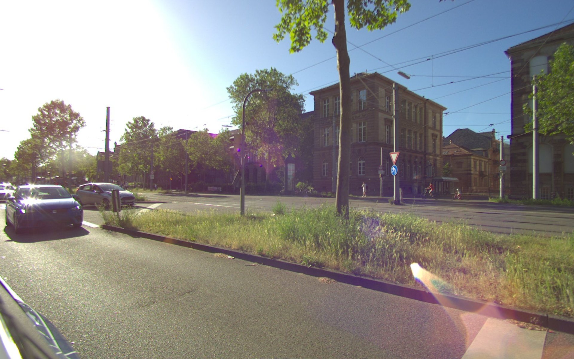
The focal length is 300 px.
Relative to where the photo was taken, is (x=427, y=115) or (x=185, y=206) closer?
(x=185, y=206)

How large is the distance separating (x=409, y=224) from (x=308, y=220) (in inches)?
92.0

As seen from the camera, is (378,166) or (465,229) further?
(378,166)

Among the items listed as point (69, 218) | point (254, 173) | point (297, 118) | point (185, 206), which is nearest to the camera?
point (69, 218)

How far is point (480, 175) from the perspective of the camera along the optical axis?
247 feet

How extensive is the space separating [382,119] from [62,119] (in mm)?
41987

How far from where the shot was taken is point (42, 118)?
124 feet

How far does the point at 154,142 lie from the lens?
49.9 m

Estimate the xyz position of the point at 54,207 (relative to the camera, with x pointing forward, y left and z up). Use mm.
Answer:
(9981, 7627, -929)

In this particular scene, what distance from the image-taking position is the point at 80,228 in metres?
9.82

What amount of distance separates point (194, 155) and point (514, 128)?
51.5 metres

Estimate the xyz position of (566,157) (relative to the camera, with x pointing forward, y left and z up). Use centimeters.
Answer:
(2793, -2661, 193)

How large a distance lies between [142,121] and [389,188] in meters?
40.7

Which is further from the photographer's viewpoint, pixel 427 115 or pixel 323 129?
pixel 427 115

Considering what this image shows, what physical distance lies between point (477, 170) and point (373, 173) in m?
49.8

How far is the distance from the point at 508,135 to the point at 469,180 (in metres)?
46.6

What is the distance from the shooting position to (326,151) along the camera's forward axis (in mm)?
47044

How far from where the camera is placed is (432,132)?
5546 centimetres

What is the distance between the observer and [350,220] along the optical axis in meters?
6.00

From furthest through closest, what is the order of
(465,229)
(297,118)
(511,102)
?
(297,118)
(511,102)
(465,229)

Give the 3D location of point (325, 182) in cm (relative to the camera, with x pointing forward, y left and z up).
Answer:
(4700, -675, -54)

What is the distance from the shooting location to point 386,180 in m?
43.1

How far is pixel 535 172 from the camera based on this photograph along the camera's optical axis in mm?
23982
